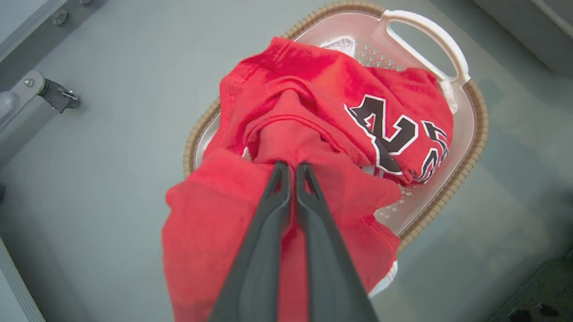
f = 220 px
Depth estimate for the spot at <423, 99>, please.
22.8 centimeters
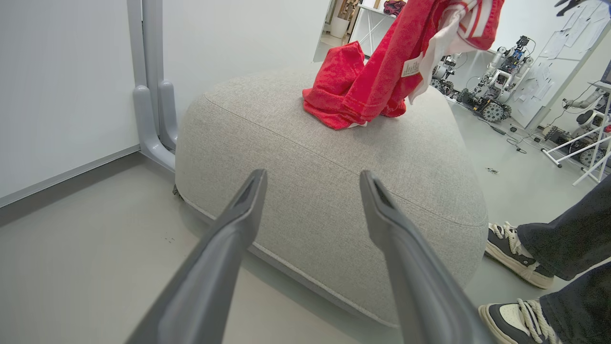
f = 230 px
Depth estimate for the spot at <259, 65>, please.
93.5 centimeters
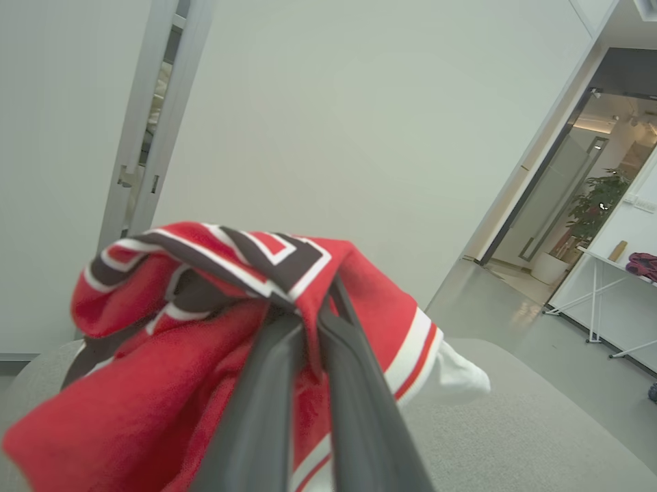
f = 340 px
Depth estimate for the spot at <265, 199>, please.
72.7 centimeters
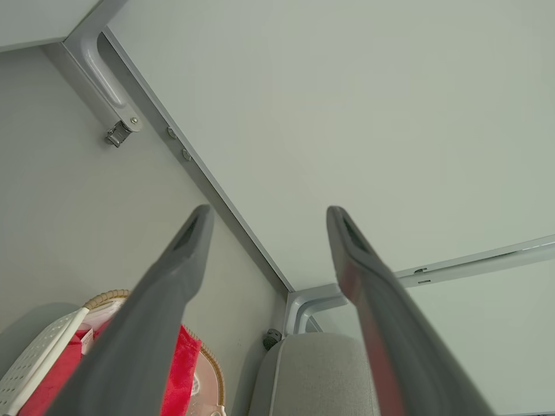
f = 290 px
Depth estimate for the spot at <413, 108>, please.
58.6 centimeters
